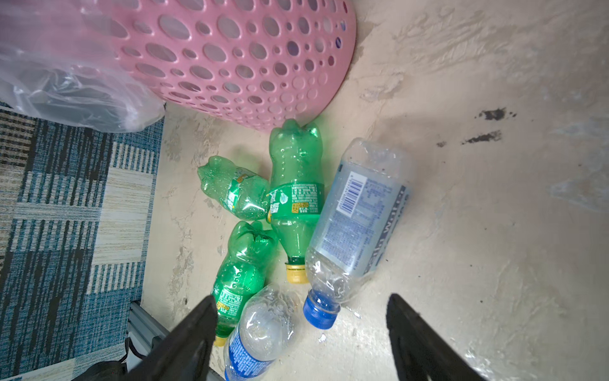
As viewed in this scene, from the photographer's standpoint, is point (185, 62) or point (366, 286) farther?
point (366, 286)

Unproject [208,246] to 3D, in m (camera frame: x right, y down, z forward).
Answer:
(-0.176, 0.104, 0.408)

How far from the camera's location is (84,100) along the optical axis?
0.505 ft

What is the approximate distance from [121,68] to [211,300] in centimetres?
15.6

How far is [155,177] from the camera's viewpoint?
2.261 ft

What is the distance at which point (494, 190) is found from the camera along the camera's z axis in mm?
162

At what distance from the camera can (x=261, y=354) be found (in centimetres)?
21.0

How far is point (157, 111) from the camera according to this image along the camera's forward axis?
209 mm

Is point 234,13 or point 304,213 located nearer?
point 234,13

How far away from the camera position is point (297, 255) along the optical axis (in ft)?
0.729

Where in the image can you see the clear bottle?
(356, 214)

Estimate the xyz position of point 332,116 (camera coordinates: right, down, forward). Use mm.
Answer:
(40, -83, 265)

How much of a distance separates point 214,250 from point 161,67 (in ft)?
1.008

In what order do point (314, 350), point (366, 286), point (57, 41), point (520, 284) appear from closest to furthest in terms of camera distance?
point (57, 41), point (520, 284), point (366, 286), point (314, 350)

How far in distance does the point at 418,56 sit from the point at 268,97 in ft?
0.501

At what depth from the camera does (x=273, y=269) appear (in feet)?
0.970

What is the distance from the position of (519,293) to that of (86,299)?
84.8cm

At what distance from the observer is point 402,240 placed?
19.8 cm
